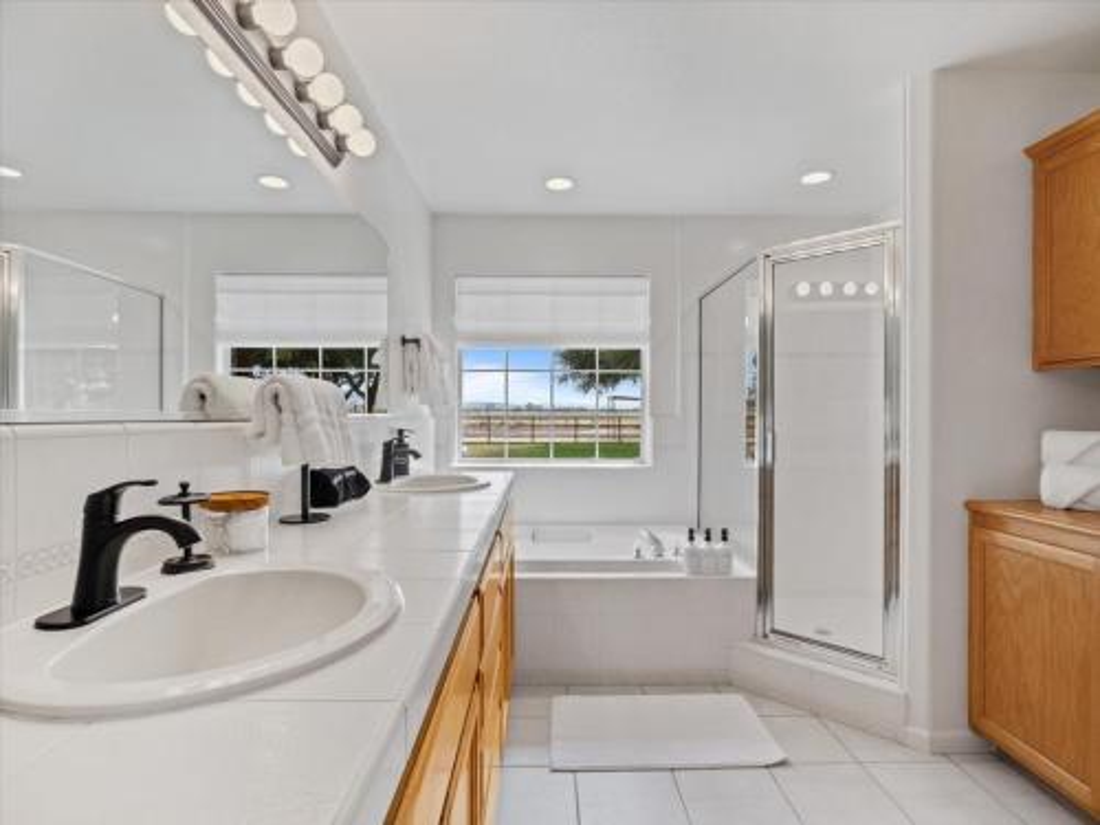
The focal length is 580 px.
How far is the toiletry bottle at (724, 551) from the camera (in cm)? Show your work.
Endpoints: (723, 527), (725, 575)
Physical size ~ 21.4 cm
Size in pixels = sqrt((725 - 723)**2 + (575 - 527)**2) = 48 px
Distance from the camera = focal length * physical size / size in pixels = 580 * 21.4 / 48 = 258.6 cm
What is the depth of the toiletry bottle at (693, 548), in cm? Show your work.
Endpoints: (692, 528), (692, 574)
Physical size ~ 20.9 cm
Size in pixels = 574 - 528 = 46 px
Distance from the camera = focal length * physical size / size in pixels = 580 * 20.9 / 46 = 263.5 cm
